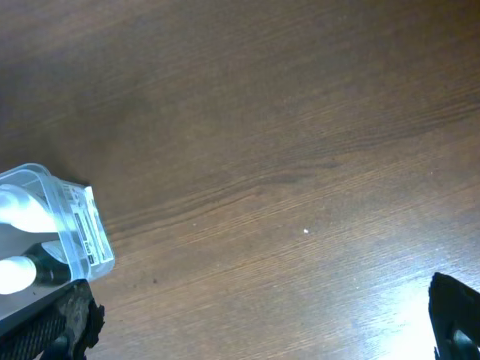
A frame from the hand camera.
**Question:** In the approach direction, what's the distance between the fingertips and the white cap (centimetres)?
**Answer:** 15.2

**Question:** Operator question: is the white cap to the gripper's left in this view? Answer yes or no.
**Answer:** yes

